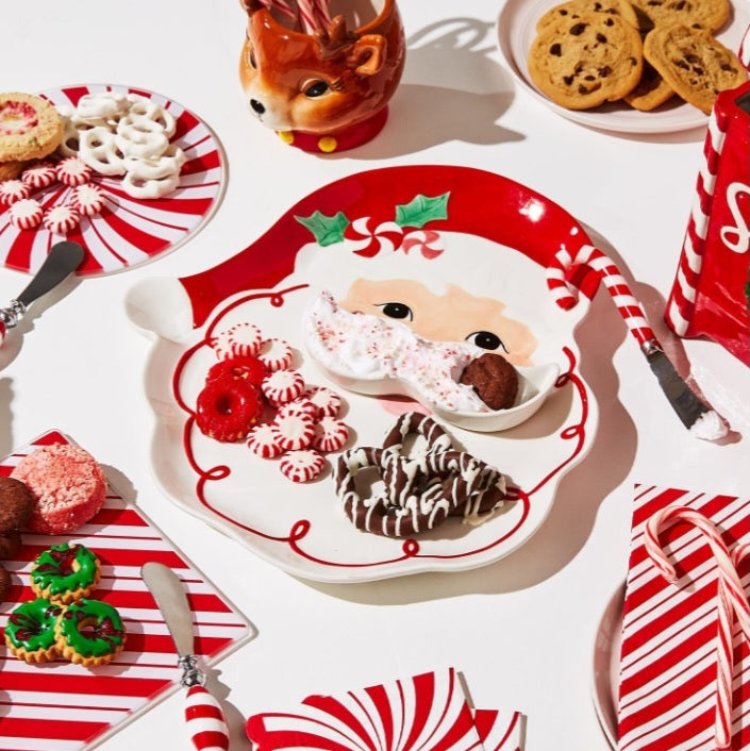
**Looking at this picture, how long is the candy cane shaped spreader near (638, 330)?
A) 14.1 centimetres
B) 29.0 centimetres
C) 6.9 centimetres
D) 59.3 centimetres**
A

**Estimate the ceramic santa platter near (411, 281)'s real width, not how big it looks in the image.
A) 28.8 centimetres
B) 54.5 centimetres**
A

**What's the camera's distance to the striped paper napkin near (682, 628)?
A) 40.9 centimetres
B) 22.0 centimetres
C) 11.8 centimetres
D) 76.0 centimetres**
D

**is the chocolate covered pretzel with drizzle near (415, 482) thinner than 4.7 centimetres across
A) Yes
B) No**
B

